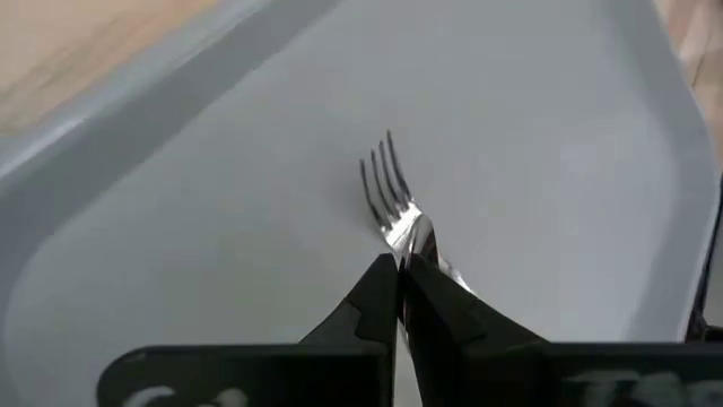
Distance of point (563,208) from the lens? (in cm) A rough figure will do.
25 cm.

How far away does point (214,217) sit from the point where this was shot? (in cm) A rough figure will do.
14 cm.

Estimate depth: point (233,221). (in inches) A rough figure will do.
6 in.

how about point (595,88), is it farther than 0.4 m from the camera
No.

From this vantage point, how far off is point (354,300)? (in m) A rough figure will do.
0.08 m.

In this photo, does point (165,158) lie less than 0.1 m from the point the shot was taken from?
No.

